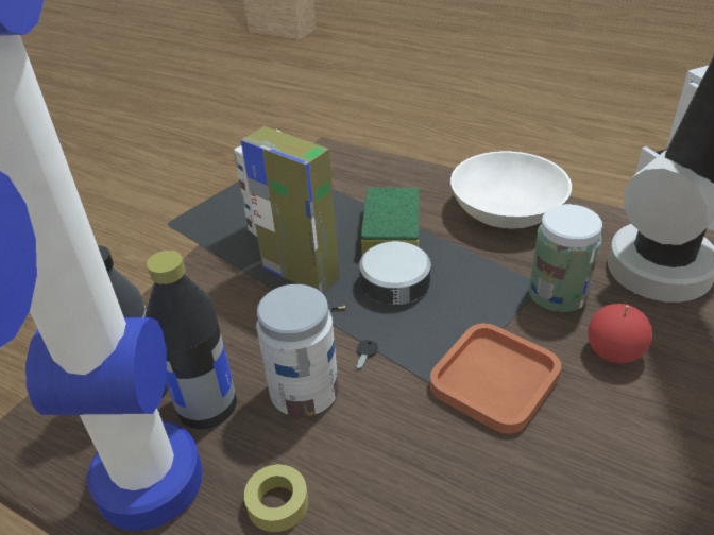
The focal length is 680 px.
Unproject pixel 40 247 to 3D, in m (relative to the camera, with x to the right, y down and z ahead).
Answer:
(-0.197, -0.012, 0.419)

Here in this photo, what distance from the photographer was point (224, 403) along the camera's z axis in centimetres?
67.4

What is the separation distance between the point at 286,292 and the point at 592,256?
33.1 cm

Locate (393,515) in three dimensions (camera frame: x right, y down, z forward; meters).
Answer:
(0.032, 0.219, 0.600)

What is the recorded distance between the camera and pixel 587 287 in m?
0.760

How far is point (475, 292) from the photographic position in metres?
0.814

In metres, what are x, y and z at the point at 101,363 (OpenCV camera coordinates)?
(-0.186, 0.070, 0.491)

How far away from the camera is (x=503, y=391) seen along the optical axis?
2.280 feet

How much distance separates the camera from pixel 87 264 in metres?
0.449

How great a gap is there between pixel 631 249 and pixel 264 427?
0.473 meters

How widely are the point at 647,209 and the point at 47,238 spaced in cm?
60.5

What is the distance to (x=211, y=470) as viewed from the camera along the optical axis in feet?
2.106

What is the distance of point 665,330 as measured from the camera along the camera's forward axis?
2.477ft

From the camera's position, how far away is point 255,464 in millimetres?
645

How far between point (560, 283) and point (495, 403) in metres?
0.160

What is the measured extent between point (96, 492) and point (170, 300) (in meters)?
0.181

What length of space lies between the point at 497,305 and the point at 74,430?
480mm

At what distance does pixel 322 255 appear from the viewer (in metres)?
0.792
